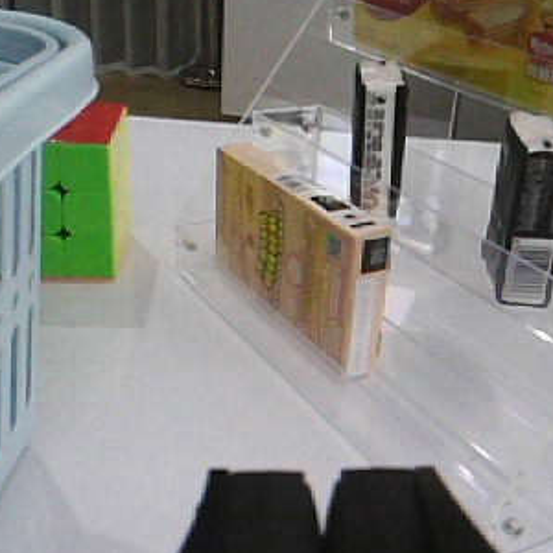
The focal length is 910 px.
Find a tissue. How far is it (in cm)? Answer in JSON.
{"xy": [535, 211], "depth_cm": 38.8}
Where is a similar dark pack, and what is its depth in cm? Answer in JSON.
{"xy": [375, 128], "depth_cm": 47.3}
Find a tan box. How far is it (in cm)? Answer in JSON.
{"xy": [297, 257], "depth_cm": 49.0}
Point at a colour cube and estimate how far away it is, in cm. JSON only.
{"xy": [83, 194], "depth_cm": 54.0}
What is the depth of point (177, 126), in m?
0.865
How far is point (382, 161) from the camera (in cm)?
48.1
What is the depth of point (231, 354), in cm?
50.2
